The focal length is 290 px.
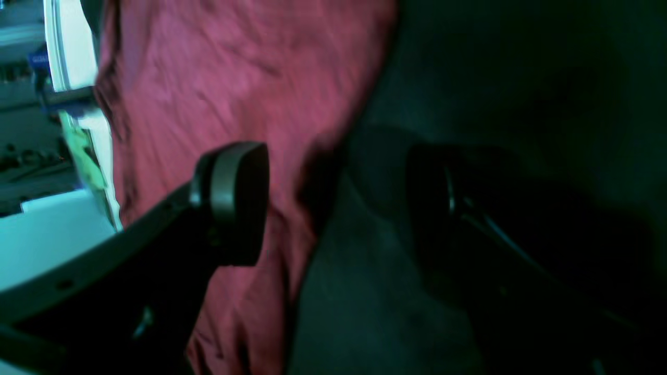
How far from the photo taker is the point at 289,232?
18.7cm

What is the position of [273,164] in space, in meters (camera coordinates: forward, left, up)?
(0.180, 0.038, 0.015)

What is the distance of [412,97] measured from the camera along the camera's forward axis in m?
0.107

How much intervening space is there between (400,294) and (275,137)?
0.362 ft

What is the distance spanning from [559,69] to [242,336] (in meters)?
0.333

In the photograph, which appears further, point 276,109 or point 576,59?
point 276,109

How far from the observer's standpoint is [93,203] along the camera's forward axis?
1.030 metres

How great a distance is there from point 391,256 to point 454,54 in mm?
87

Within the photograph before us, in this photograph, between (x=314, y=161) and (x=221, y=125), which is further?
(x=221, y=125)

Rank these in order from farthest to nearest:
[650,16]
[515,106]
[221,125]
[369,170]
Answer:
[221,125] → [369,170] → [515,106] → [650,16]

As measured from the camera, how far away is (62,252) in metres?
0.869

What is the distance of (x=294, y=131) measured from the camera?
0.159 meters

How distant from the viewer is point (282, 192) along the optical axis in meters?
0.182

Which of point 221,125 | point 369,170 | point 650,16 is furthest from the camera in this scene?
point 221,125

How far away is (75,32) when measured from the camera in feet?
1.591

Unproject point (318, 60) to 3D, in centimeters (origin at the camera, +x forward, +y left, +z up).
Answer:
(13.4, 0.8, 6.0)

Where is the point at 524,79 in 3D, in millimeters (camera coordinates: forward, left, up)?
(82, -55, 31)

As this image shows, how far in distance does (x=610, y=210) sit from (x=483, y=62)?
55 mm

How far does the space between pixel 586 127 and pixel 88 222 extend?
50.23 inches

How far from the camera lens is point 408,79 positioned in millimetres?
106

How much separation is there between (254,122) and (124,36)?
0.277m

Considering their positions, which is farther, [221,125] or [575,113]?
[221,125]

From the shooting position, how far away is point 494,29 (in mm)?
84
